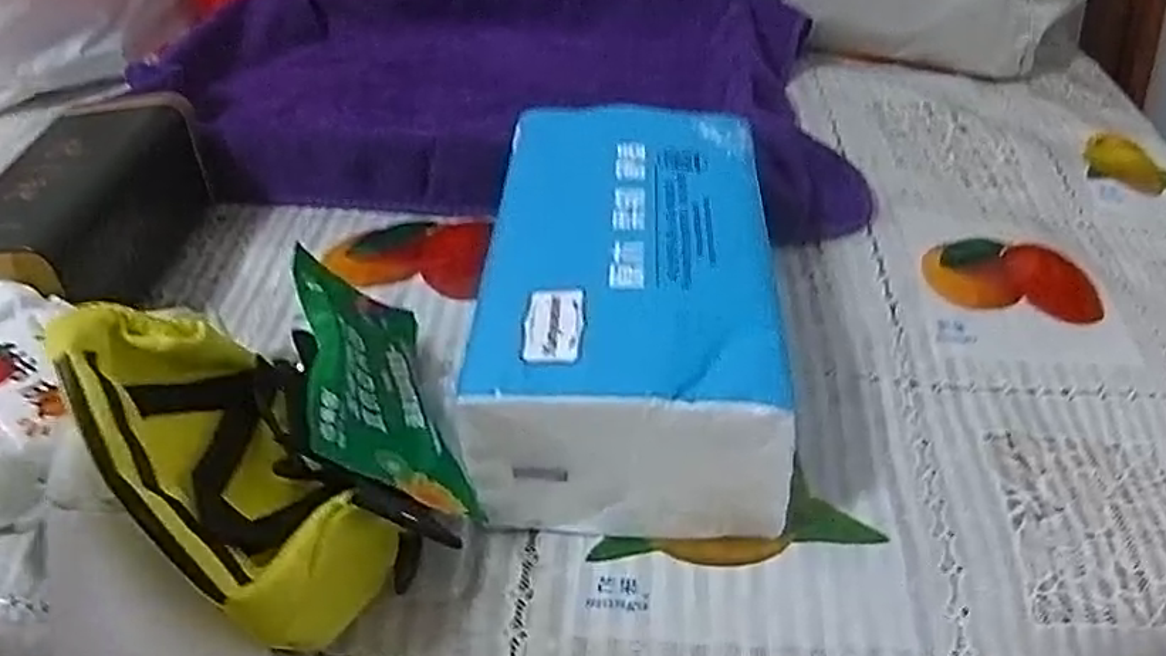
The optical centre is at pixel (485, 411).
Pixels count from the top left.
Output the position of the blue tissue pack relative to the camera: x, y, z in inches, axes x right, y up, z backward.
(1.1, 0.3, -8.4)
camera frame is x right, y up, z backward. where is the yellow pouch, in inches?
(-3.4, 0.1, -8.8)
